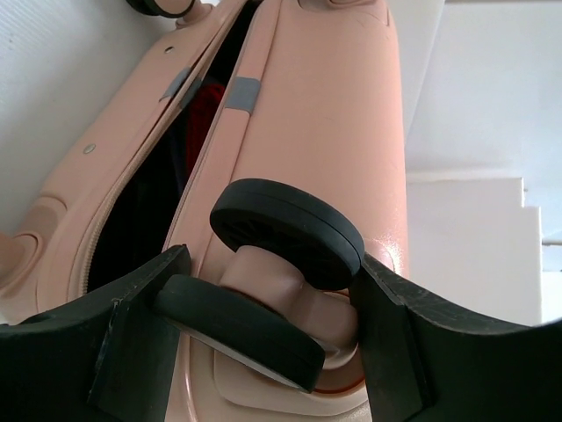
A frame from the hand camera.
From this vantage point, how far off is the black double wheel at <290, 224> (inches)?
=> 3.8
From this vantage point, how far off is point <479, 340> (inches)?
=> 1.8
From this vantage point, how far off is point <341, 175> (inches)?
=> 7.2
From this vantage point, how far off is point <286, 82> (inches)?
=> 8.9
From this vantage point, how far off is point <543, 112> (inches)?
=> 26.5
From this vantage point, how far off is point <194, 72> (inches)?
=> 10.8
